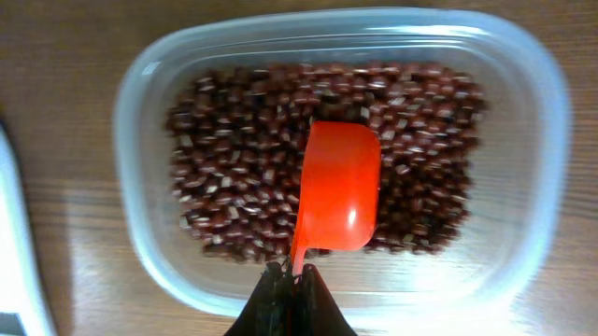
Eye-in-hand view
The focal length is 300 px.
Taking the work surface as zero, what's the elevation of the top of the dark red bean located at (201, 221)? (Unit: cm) 5.6 cm
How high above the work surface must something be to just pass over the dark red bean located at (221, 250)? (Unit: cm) 5.5 cm
